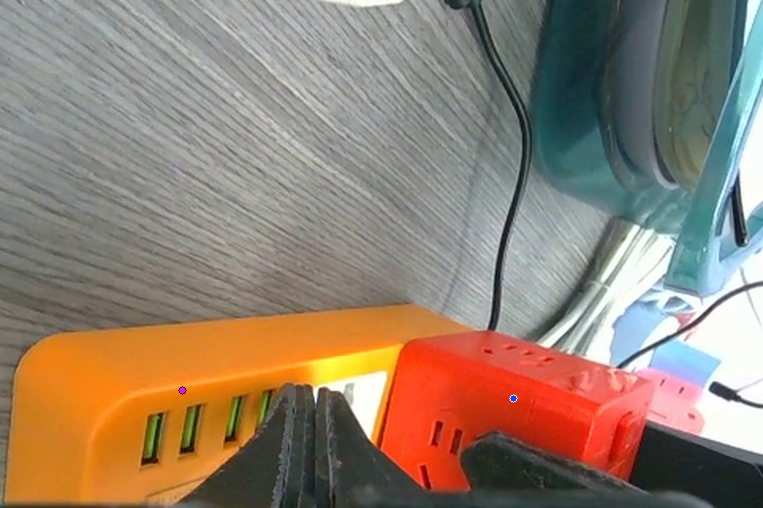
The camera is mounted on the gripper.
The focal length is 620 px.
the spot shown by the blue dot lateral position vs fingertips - 5.3 cm right
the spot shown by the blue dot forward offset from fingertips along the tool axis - 0.7 cm
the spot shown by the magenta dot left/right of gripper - left
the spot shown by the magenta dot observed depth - 12.3 cm
